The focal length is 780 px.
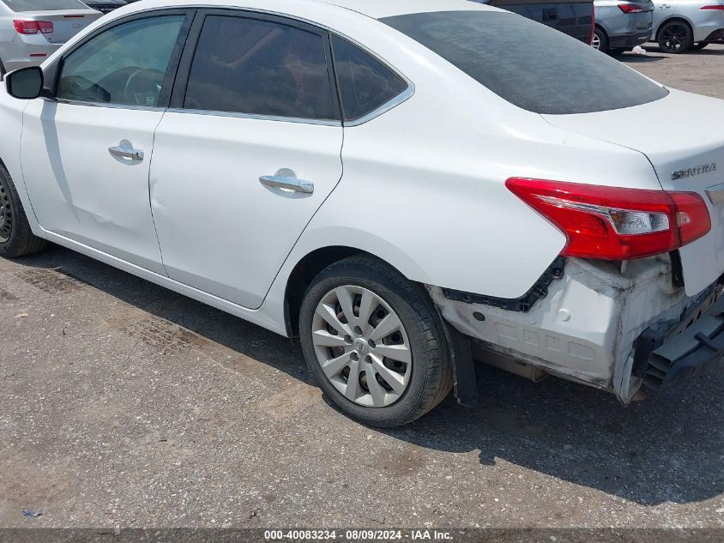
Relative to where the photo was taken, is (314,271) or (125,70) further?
(125,70)

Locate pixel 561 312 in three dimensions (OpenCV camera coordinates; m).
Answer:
(0.66, 0.14, 2.57)

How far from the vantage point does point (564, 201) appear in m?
2.51

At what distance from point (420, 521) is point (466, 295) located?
81cm

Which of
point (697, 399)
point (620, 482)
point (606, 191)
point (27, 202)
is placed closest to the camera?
point (606, 191)

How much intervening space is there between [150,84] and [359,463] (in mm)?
2145

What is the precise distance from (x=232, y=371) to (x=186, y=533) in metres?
1.15

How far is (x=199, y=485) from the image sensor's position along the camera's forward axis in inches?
116

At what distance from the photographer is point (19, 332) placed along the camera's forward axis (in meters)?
4.19

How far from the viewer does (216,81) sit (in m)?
3.58

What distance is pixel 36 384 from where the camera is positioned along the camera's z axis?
365cm

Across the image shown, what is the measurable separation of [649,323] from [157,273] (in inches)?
96.5

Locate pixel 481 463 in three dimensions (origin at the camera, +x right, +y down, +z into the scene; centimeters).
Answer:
(47, 76, 307)

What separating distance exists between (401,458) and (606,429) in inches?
35.9

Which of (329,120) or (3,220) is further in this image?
(3,220)

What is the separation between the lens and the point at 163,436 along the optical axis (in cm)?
325

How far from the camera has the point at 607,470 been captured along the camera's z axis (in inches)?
119

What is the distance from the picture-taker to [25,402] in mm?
3507

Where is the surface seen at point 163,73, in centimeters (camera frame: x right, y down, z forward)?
(-97, -97, 381)

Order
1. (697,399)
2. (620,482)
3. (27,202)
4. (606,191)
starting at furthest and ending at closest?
1. (27,202)
2. (697,399)
3. (620,482)
4. (606,191)

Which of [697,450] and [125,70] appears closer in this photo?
[697,450]

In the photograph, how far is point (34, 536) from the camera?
2.69 meters

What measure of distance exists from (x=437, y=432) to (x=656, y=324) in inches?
40.6
